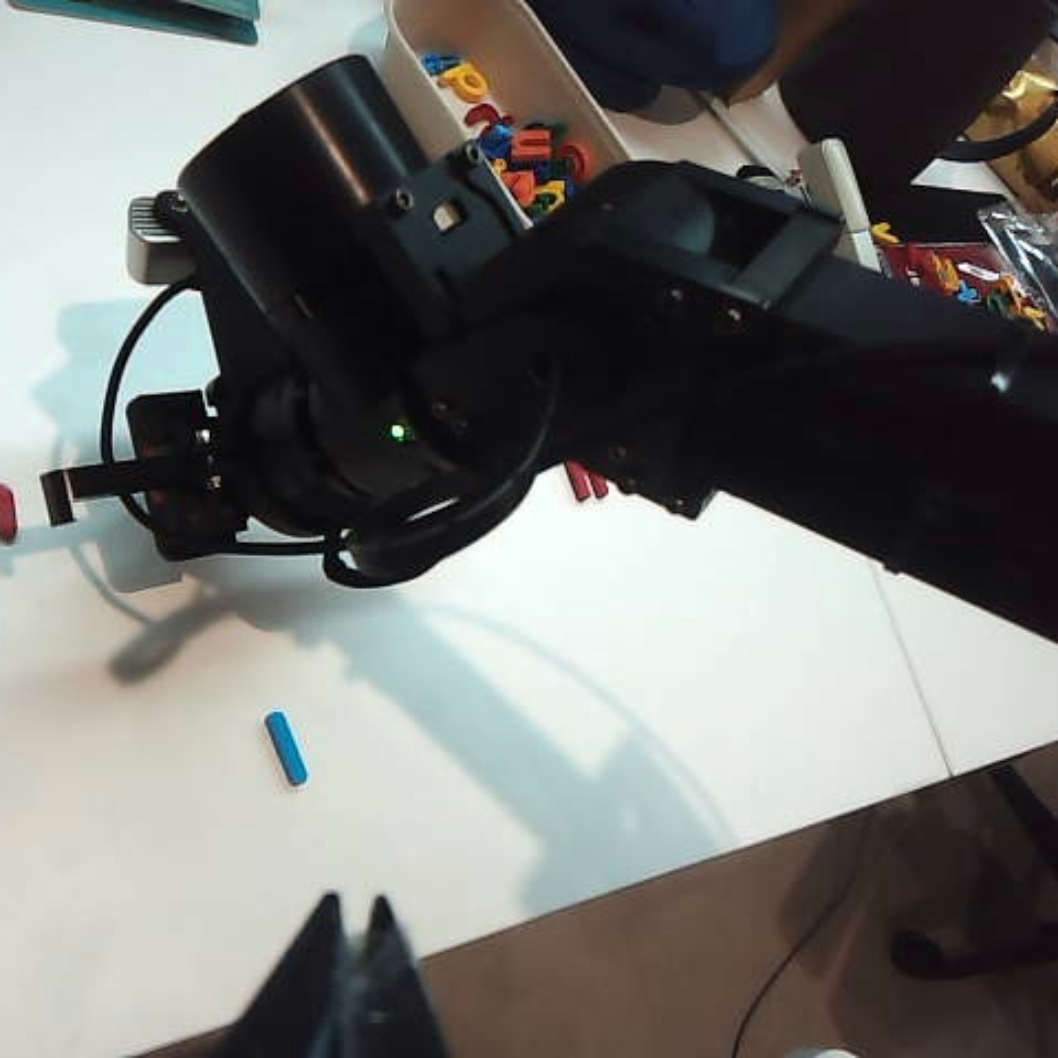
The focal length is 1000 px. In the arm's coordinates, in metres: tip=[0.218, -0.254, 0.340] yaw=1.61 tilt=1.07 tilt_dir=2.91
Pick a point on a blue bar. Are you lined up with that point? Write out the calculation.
Blue bar: at (278, 726)
Spot straight below the gripper: (8, 1027)
Offset right in the picture ~ 0.080 m
Offset up in the picture ~ 0.115 m
Picture right, in the arm's axes = (cos(yaw), sin(yaw)) = (cos(1.61), sin(1.61)) = (-0.039, 0.999)
Picture up, in the arm's axes = (-sin(yaw), cos(yaw)) = (-0.999, -0.039)
Move = offset right * picture right + offset up * picture up = 0.080 * (-0.039, 0.999) + 0.115 * (-0.999, -0.039) = (-0.118, 0.075) m
Goal = tip + move = (0.218, -0.254) + (-0.118, 0.075) = (0.100, -0.179) m
Distance to move = sqrt((-0.118)**2 + 0.075**2) = 0.140 m
Lined up (within 0.02 m)? 0.140 >= 0.02, so no
